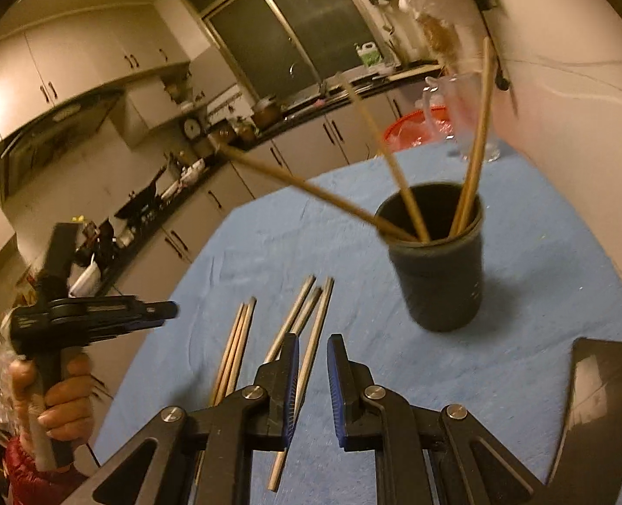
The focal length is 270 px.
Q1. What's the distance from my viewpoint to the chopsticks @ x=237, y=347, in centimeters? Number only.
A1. 29.4

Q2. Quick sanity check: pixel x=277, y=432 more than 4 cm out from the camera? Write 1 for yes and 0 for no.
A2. 1

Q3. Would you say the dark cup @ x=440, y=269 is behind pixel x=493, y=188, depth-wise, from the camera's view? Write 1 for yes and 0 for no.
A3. 0

